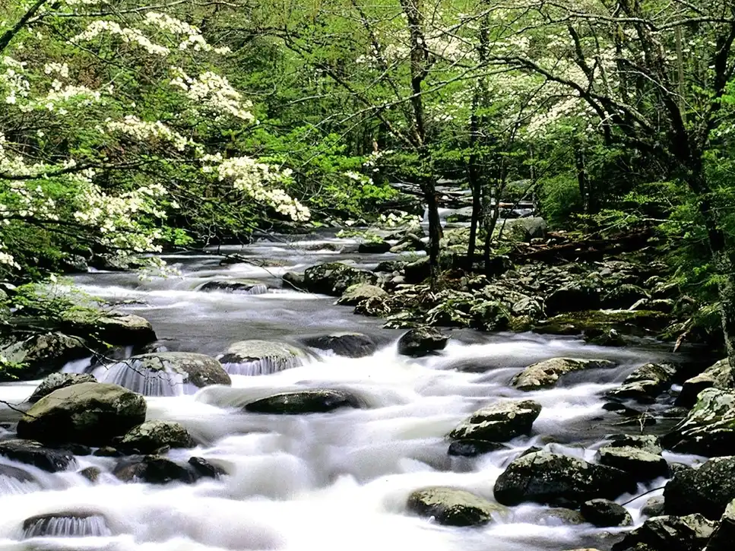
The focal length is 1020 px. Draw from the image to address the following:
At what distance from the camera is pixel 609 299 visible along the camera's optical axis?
738 inches

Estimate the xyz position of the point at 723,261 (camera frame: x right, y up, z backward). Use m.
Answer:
(4.06, 0.15, -12.13)

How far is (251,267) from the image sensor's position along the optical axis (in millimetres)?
23535

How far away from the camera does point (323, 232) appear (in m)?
29.0

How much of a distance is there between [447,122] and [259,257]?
288 inches

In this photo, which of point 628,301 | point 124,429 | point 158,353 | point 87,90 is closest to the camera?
point 87,90

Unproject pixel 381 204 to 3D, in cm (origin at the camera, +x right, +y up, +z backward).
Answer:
(34, 180, -2637)

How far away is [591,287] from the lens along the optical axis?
19.2 meters

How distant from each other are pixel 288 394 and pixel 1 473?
414 centimetres

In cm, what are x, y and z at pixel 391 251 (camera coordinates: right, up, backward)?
(57, 56, -2535)

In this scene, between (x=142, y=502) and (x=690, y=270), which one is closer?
(x=142, y=502)

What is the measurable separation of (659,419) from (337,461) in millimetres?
3928

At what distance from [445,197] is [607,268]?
401 inches

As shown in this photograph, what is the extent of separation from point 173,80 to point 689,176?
644 cm

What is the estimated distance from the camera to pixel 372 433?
494 inches

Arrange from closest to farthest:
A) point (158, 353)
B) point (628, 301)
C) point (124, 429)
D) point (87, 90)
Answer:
point (87, 90) → point (124, 429) → point (158, 353) → point (628, 301)

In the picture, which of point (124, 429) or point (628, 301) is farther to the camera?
point (628, 301)

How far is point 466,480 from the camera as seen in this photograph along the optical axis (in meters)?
11.3

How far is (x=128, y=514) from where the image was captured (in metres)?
9.91

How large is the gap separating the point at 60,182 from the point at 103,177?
1.27 meters

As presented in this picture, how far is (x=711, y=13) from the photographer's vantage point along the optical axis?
12504 millimetres

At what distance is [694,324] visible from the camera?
50.3 ft
